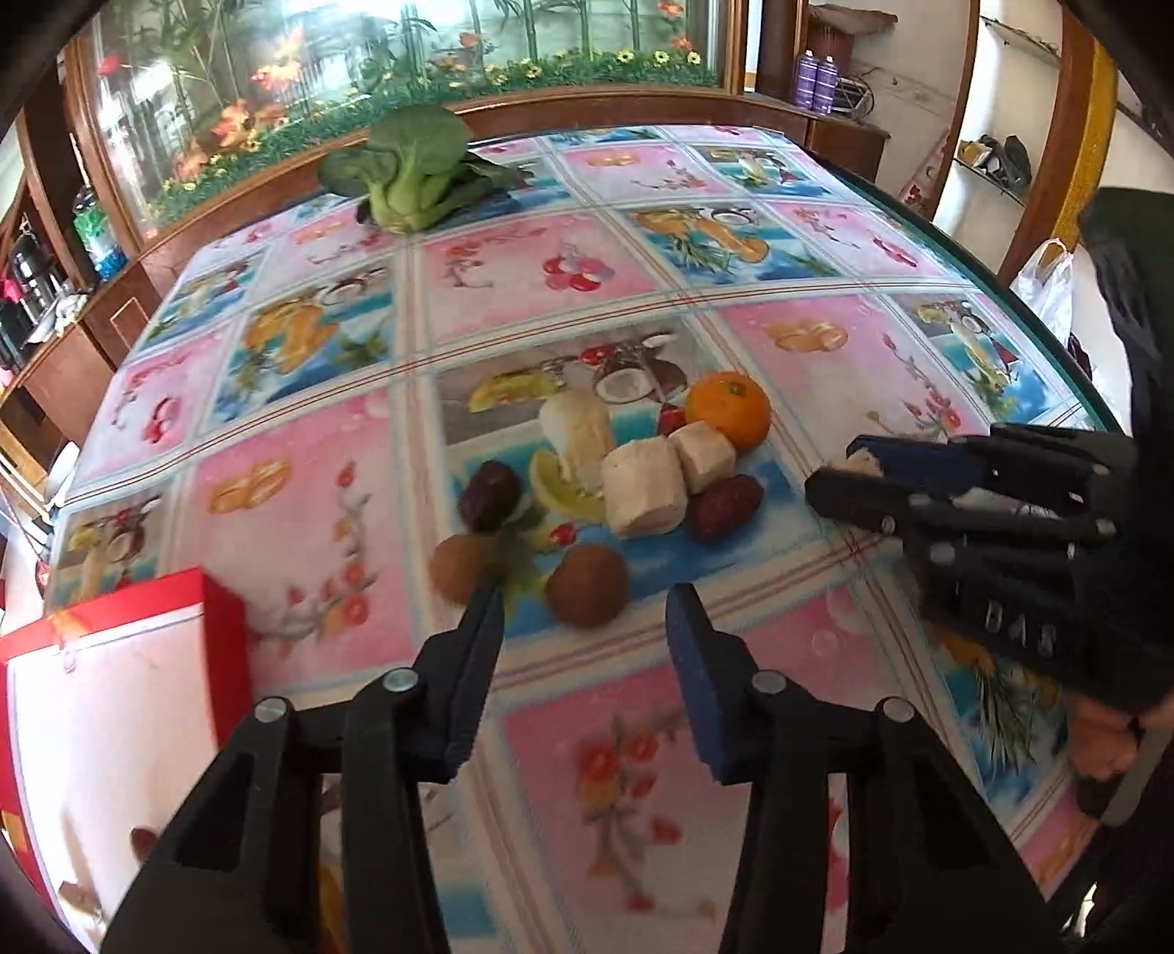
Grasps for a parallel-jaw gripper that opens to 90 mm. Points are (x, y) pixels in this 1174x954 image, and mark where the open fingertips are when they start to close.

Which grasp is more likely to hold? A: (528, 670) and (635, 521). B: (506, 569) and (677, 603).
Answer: B

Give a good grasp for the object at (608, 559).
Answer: [[513, 598], [665, 591]]

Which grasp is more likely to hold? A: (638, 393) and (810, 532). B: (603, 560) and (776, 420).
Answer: A

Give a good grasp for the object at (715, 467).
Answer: [[629, 412], [801, 539]]

